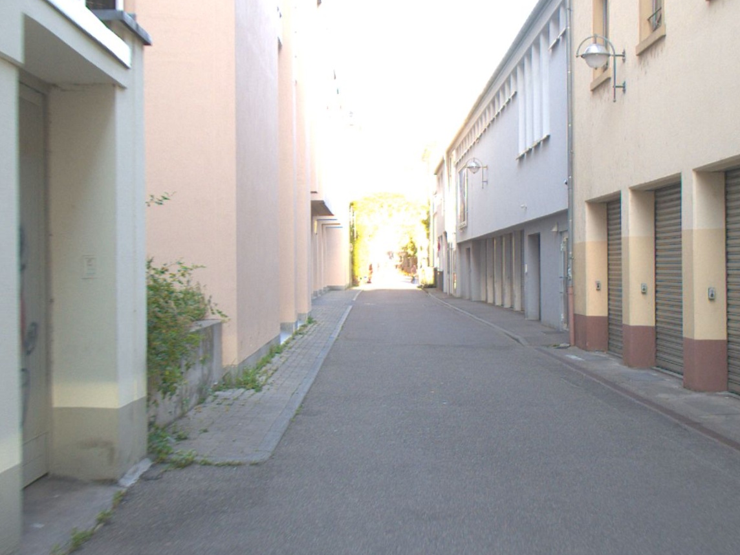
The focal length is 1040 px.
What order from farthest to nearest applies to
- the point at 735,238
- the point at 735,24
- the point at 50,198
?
1. the point at 735,238
2. the point at 735,24
3. the point at 50,198

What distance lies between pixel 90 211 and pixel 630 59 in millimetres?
12169

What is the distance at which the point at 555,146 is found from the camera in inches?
953

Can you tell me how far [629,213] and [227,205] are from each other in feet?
24.6

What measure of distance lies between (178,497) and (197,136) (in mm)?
6944

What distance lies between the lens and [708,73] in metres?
13.3

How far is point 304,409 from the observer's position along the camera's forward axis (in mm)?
11632

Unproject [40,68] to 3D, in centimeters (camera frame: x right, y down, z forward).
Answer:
(-219, -132, 692)

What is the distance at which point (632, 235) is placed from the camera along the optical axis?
684 inches

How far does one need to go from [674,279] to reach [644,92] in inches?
111

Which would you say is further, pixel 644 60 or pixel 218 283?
pixel 644 60

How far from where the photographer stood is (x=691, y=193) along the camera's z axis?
1411cm

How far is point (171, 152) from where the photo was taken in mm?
13065

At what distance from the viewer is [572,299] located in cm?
2177

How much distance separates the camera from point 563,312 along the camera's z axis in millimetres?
24789

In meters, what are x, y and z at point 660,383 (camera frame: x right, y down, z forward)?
(4.08, 1.41, 14.66)

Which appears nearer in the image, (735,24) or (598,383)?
(735,24)

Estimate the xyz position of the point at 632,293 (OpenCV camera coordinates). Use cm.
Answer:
(436, 26, 1736)

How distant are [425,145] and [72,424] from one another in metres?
68.6

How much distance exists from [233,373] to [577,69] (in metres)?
11.5

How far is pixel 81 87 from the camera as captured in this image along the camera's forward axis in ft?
23.9

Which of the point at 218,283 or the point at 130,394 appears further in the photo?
the point at 218,283

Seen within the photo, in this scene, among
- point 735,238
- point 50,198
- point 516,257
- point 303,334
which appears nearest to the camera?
point 50,198
